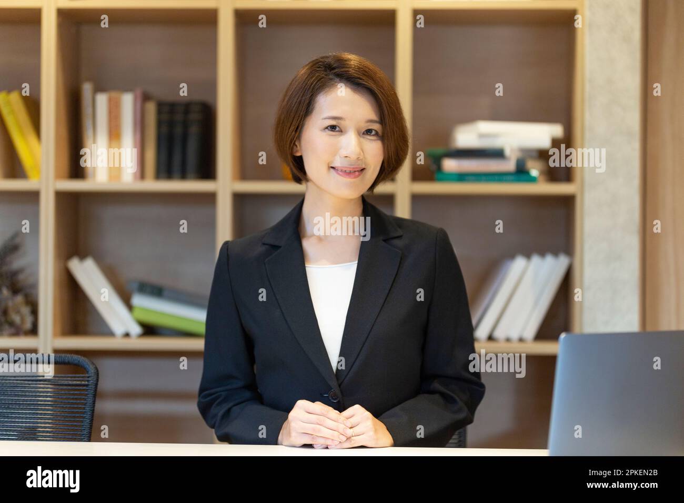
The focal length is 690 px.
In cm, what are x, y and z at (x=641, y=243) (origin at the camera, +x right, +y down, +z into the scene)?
(109, -3, 253)

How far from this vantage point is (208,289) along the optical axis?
289cm

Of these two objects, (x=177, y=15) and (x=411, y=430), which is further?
(x=177, y=15)

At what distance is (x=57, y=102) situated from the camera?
2.59 metres

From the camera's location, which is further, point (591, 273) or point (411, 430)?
point (591, 273)

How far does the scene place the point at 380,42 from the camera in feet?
9.36

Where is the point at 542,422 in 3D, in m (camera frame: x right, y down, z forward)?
(0.83, 0.70, 2.85)

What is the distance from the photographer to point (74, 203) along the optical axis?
2848 millimetres

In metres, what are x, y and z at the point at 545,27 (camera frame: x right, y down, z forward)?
(0.83, -0.92, 2.83)

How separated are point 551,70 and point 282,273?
5.72 feet

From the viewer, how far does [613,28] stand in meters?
2.52

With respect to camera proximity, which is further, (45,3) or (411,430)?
(45,3)

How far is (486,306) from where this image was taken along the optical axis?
8.77 ft

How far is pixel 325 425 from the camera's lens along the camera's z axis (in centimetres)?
134

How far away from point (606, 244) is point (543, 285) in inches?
10.9

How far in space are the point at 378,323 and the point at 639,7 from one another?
1714 mm

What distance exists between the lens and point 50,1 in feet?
8.45

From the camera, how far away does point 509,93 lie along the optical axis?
9.35 ft

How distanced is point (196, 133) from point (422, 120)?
3.02ft

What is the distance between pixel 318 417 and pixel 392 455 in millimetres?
247

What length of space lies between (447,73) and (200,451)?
6.87 feet
